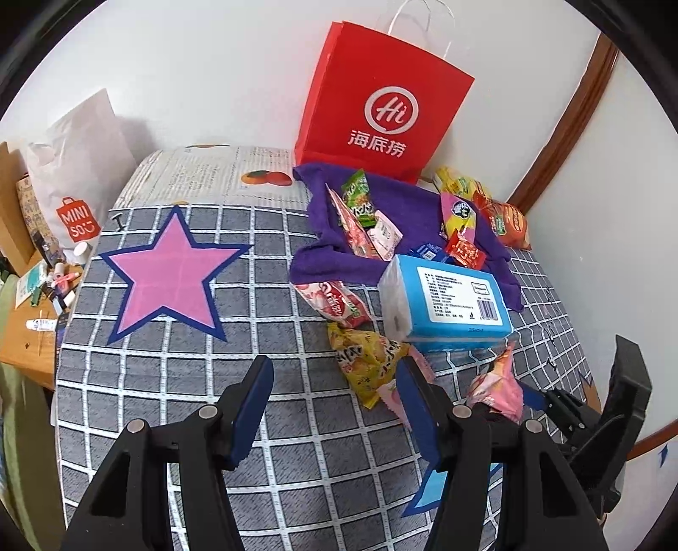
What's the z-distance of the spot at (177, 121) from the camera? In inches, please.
It's about 13.3 inches away.
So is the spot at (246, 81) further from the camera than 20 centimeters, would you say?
yes
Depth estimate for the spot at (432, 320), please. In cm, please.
Approximately 23.1 centimeters.
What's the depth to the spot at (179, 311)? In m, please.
I'd estimate 0.221 meters.
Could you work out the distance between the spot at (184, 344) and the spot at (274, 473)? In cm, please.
It's about 13.6 centimeters.
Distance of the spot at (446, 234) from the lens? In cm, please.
40.4 centimeters, roughly.
